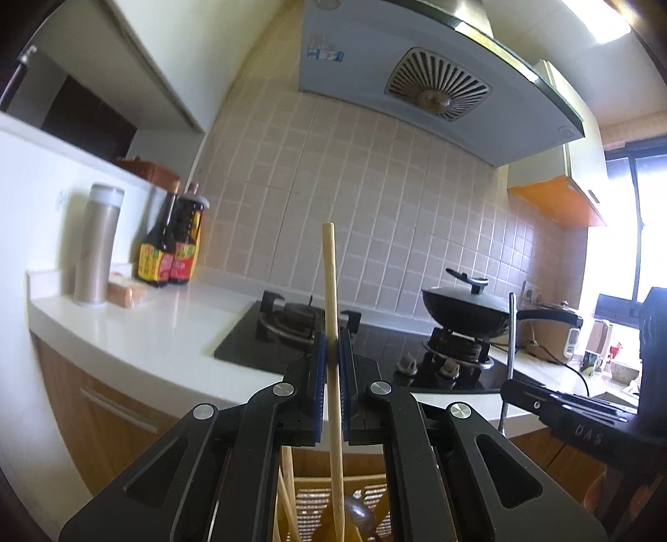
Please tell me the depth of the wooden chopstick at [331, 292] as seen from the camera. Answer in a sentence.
From the lens, the wooden chopstick at [331, 292] is about 13.7 centimetres away.
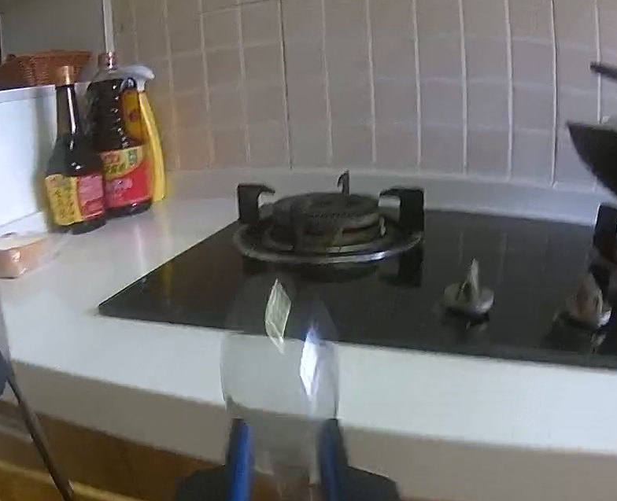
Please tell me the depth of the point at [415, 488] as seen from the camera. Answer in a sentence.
From the lens, the point at [415, 488] is about 24.5 centimetres away.
